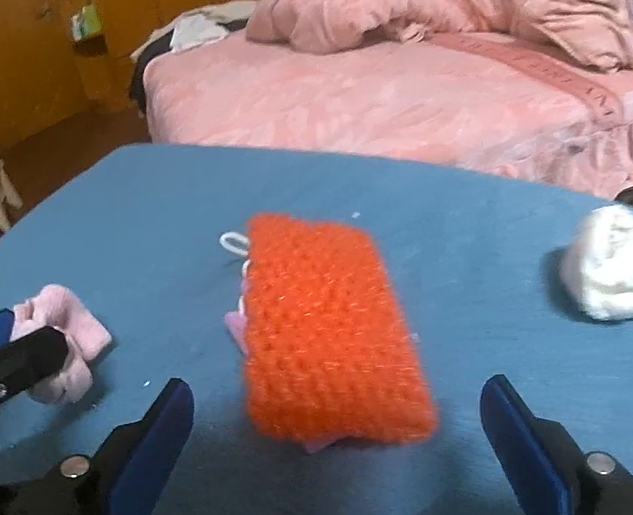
Locate a white crumpled wad with one point.
Answer:
(614,271)
